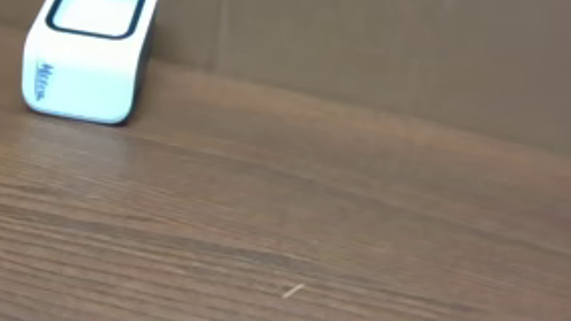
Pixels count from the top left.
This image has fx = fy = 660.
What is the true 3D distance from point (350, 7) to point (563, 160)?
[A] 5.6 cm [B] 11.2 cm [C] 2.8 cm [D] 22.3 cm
[D] 22.3 cm
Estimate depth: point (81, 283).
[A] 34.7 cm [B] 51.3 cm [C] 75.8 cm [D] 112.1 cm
[A] 34.7 cm
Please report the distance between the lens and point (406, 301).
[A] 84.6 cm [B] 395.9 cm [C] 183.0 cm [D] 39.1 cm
[D] 39.1 cm
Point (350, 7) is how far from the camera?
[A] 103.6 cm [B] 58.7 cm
[B] 58.7 cm
